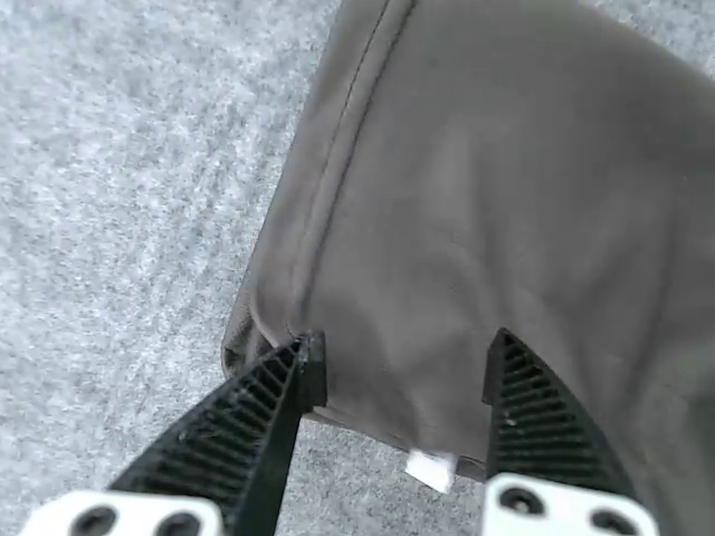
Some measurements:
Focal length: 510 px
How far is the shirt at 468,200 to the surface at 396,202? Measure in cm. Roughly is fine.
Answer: about 2 cm
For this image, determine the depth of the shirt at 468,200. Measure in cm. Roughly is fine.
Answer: about 15 cm
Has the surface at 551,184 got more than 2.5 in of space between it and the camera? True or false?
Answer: true
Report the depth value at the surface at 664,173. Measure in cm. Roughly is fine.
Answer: about 15 cm
